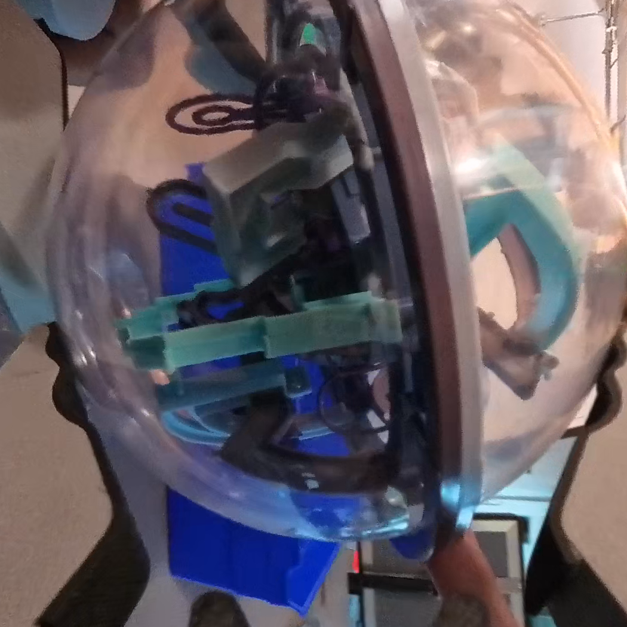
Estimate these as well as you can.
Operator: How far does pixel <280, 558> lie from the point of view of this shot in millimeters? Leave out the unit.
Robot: 299
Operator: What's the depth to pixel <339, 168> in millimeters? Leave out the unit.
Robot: 87
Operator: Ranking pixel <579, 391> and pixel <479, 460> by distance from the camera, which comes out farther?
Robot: pixel <579, 391>
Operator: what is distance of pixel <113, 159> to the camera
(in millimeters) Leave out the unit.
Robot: 104
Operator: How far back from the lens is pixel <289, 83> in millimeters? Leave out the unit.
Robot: 93
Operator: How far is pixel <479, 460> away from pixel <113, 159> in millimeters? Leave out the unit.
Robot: 93
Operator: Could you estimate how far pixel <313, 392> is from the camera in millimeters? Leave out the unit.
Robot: 94
